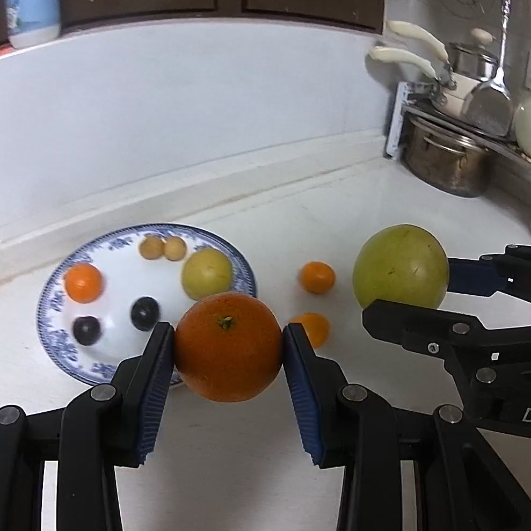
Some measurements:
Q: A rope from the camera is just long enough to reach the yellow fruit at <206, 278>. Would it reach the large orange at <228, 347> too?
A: yes
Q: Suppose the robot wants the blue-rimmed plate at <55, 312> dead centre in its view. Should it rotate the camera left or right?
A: left
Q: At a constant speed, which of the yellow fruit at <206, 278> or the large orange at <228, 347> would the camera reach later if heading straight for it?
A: the yellow fruit
